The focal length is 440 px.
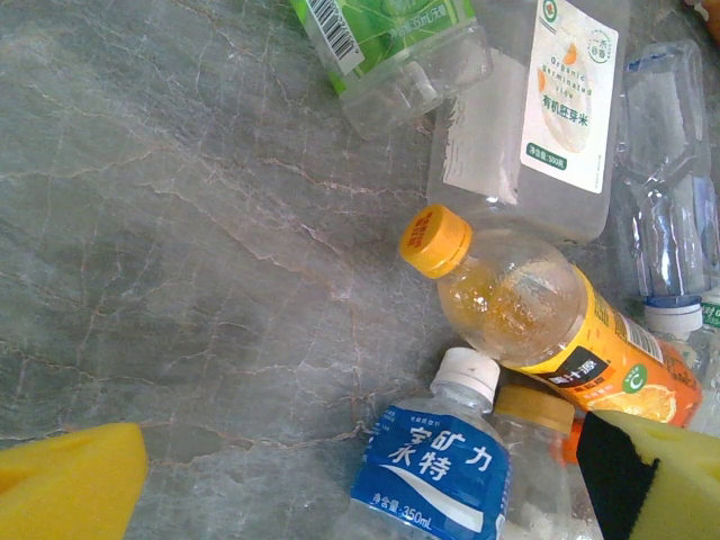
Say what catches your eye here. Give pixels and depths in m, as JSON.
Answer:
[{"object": "blue-labelled bottle", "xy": [433, 466], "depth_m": 0.180}, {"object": "orange bottle", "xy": [540, 321], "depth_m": 0.199}]

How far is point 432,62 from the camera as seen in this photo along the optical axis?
17.1cm

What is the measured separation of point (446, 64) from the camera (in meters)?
0.17

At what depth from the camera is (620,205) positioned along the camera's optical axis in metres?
0.30

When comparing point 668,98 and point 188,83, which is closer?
point 188,83

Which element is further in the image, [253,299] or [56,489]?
[253,299]

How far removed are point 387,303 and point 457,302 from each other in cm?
3.8

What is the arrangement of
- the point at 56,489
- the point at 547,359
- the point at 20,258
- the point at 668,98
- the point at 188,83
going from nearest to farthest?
the point at 56,489 → the point at 20,258 → the point at 188,83 → the point at 547,359 → the point at 668,98

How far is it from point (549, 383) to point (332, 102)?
7.13 inches

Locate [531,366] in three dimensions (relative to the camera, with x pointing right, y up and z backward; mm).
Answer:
(86, -46, -215)

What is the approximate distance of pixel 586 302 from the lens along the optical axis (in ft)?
0.68

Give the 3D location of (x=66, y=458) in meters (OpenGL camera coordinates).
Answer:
(-0.050, -0.033, -0.076)

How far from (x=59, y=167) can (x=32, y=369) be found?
0.244ft

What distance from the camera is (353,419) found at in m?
0.22

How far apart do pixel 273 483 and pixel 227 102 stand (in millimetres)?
170

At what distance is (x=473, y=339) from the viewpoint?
0.697 ft

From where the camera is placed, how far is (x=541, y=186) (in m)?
0.20

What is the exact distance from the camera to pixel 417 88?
0.568 ft
